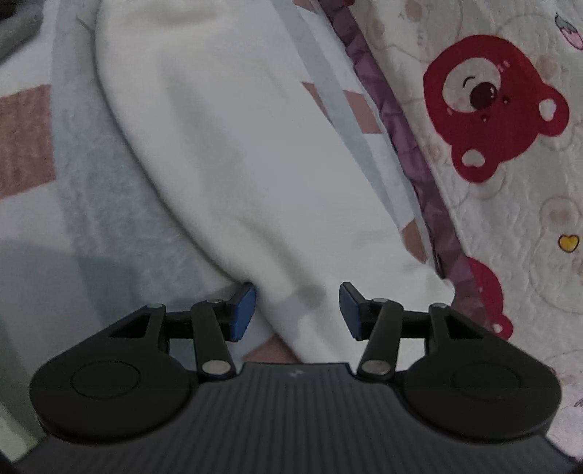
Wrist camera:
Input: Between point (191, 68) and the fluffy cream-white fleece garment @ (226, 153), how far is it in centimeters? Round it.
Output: 7cm.
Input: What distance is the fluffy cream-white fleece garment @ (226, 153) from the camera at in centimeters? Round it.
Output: 15cm.
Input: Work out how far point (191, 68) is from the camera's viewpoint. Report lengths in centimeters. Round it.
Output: 15cm.
